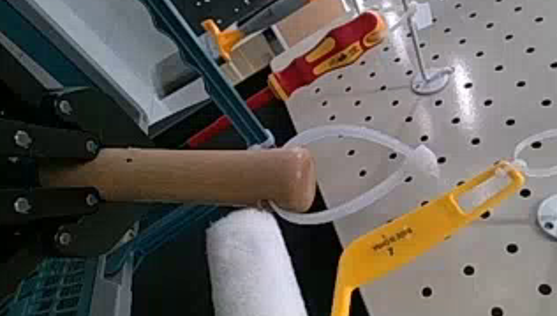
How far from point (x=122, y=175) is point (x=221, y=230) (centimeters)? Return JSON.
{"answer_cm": 9.6}
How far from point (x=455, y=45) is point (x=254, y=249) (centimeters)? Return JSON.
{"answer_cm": 29.4}
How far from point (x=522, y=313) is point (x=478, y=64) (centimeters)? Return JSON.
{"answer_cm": 21.9}
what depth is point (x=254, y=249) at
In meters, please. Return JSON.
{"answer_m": 0.187}
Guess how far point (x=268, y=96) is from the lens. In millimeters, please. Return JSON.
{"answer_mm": 315}
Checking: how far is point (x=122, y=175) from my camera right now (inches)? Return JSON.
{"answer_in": 4.4}
